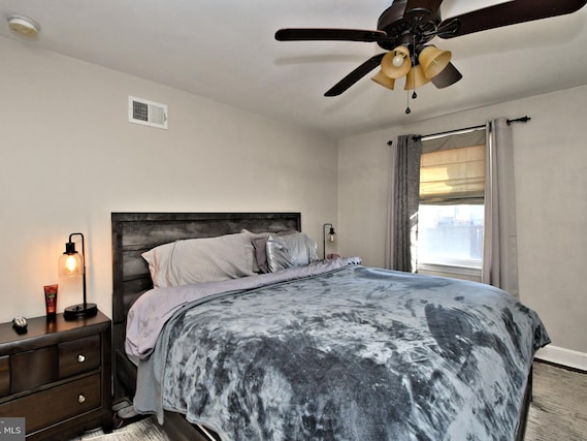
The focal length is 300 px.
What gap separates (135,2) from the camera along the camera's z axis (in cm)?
154

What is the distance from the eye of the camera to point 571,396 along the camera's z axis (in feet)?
7.47

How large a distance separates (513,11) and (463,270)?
2627mm

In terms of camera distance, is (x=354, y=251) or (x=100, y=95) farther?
(x=354, y=251)

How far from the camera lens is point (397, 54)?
1458mm

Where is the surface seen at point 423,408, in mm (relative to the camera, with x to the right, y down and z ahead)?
(373, 540, 888)

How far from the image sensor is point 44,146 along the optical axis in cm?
191

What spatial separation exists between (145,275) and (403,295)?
185 centimetres

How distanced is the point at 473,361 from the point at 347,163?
134 inches

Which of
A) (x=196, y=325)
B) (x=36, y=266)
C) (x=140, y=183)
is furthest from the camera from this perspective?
(x=140, y=183)

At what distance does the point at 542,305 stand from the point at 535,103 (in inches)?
73.4

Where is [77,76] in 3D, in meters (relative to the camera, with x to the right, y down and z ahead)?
(-1.48, -0.99, 2.05)

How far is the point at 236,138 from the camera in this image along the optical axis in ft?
9.97

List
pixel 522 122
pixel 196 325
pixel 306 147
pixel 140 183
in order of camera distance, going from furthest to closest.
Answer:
pixel 306 147, pixel 522 122, pixel 140 183, pixel 196 325

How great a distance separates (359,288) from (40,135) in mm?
2286

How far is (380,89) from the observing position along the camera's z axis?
2692 millimetres

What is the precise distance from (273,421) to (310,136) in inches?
133

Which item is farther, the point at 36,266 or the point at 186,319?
the point at 36,266

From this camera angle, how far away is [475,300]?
1741 mm

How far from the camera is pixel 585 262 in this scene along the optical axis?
2.71 m

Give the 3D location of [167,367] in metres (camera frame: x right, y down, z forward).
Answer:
(-0.62, 0.73, 1.49)

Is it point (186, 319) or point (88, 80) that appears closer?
point (186, 319)

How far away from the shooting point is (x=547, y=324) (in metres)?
2.87
